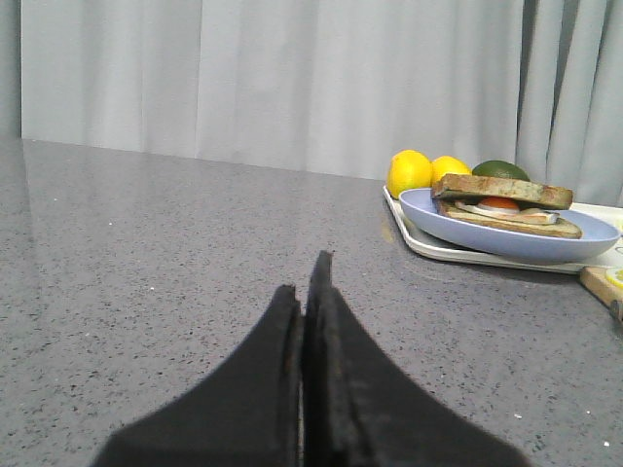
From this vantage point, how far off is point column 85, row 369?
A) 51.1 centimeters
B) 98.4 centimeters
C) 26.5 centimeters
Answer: C
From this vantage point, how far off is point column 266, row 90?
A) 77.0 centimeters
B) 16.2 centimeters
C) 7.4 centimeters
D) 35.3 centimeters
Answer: A
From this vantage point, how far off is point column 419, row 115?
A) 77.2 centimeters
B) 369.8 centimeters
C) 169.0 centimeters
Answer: A
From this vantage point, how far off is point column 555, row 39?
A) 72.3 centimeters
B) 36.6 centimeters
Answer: A
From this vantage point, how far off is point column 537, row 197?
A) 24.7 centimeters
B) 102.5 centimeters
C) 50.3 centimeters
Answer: C
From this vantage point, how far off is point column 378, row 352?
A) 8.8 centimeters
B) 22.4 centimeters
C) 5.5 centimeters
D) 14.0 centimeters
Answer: A
